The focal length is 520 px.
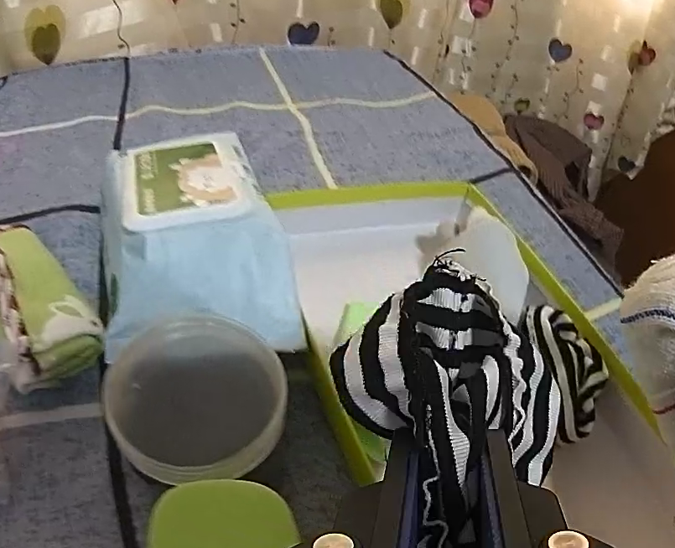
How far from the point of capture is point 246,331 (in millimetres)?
202

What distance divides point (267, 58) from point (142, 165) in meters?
0.367

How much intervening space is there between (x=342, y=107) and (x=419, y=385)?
43.5 cm

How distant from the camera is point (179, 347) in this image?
194 millimetres

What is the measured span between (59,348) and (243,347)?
0.337ft

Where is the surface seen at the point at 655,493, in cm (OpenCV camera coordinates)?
(16.5, 11.7, 21.7)

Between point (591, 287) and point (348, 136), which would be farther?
point (348, 136)

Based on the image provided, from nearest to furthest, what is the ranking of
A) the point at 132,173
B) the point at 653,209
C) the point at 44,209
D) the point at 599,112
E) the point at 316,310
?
the point at 132,173 → the point at 316,310 → the point at 44,209 → the point at 599,112 → the point at 653,209

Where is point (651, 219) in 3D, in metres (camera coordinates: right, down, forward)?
(0.663, -0.128, 0.953)

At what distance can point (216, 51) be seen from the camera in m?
0.574

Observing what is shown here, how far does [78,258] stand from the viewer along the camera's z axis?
0.298 meters

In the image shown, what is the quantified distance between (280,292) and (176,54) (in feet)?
1.480

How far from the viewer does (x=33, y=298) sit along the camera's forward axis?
0.234 m

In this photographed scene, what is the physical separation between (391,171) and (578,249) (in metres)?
0.165

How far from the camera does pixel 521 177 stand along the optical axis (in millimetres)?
422

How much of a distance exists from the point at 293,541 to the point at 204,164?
0.198 metres

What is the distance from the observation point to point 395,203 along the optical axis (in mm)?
349

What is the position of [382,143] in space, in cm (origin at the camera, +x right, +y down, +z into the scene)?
(3.8, -11.7, 45.3)

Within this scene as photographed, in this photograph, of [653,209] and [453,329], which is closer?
[453,329]

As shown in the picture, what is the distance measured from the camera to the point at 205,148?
288 mm

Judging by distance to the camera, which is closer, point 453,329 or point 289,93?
point 453,329

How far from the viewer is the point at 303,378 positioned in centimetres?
25.8

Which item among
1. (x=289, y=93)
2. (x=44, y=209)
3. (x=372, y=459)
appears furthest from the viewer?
(x=289, y=93)
